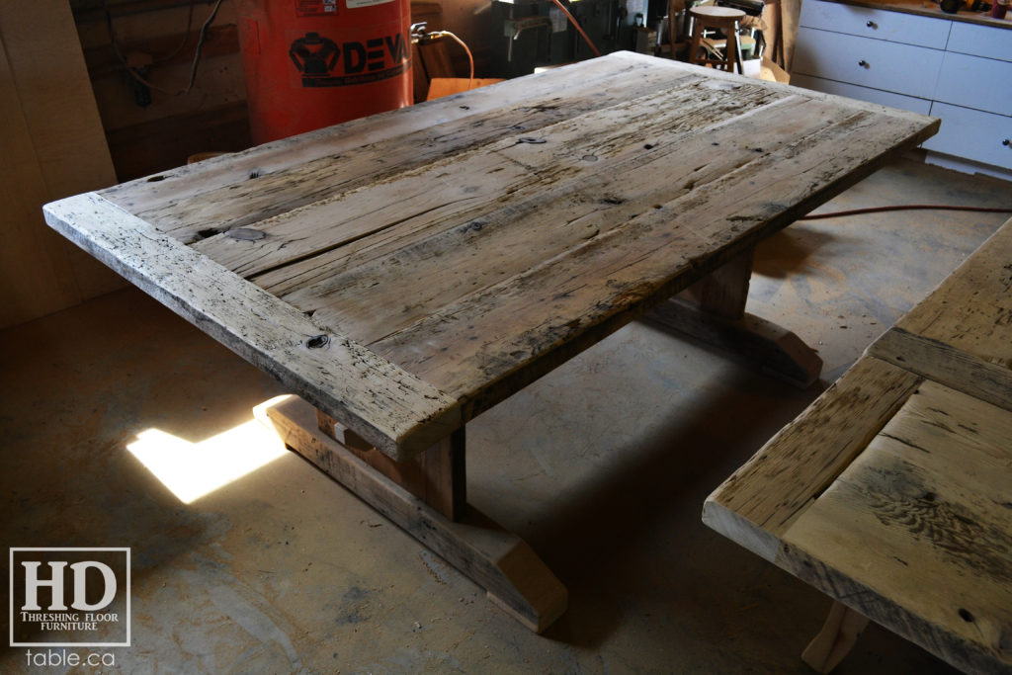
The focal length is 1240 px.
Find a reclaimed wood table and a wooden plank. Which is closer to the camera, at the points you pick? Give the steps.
Reclaimed wood table: at (481, 259), depth ≈ 280.7 cm
Wooden plank: at (375, 146), depth ≈ 339.6 cm
Comparison: 280.7 < 339.6
Closer: reclaimed wood table
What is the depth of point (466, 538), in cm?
307.2
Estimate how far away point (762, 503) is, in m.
2.252
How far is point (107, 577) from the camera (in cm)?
314.3
